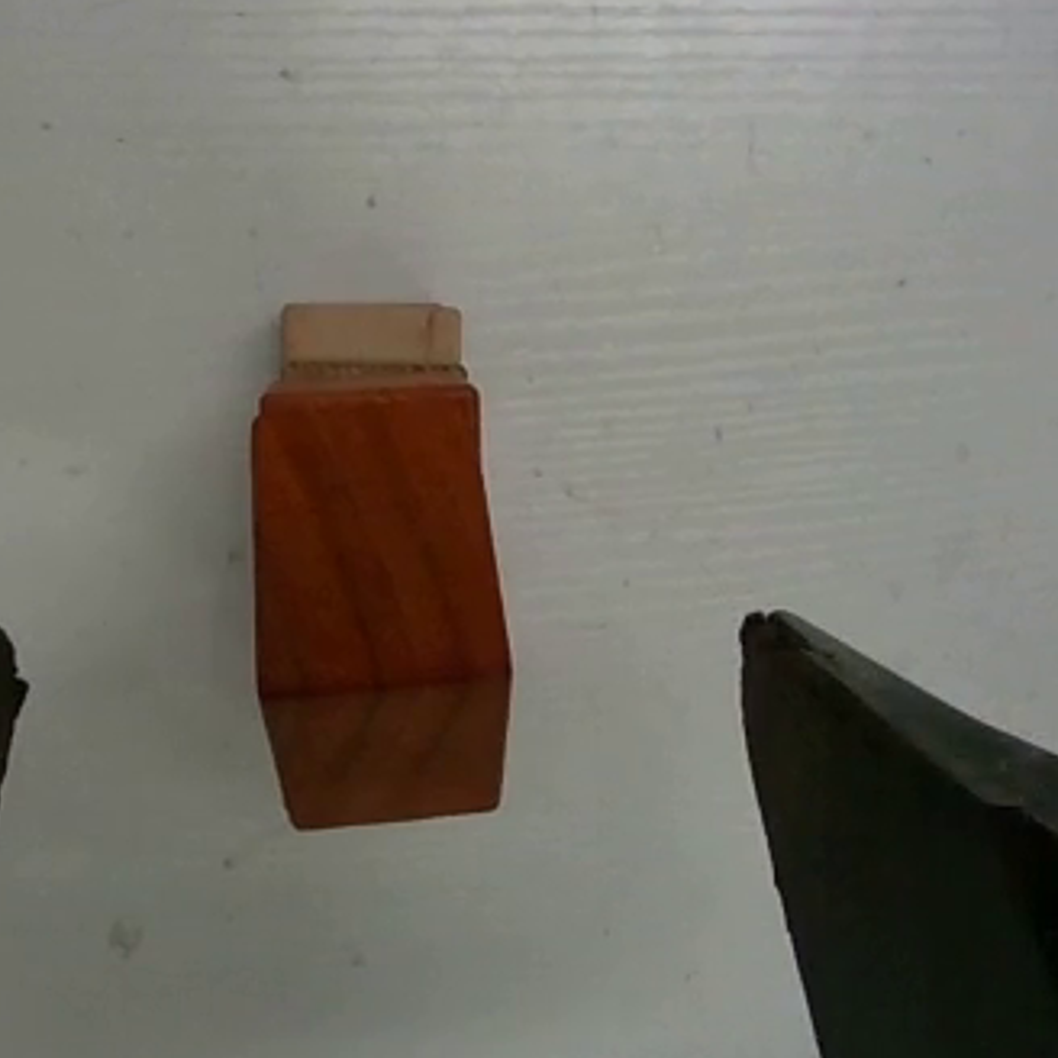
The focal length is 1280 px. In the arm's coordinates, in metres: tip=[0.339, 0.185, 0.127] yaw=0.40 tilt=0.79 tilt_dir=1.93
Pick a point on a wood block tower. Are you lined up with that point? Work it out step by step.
Wood block tower: pixel (379, 614)
Where the gripper would land if it went straight down: (373, 621)
Gap right in the image: about 0.000 m
Gap up in the image: about 0.001 m
Image right, in the arm's axes = (cos(yaw), sin(yaw)) = (cos(0.40), sin(0.40)) = (0.921, 0.389)
Image up, in the arm's axes = (-sin(yaw), cos(yaw)) = (-0.389, 0.921)
Move = gap right * image right + gap up * image up = 0.000 * (0.921, 0.389) + 0.001 * (-0.389, 0.921) = (0.000, 0.001) m
New position = tip + move = (0.339, 0.185) + (0.000, 0.001) = (0.339, 0.186) m
Distance to move = sqrt(0.000^2 + 0.001^2) = 0.001 m
Lined up (within 0.02 m)? 0.001 < 0.02, so yes
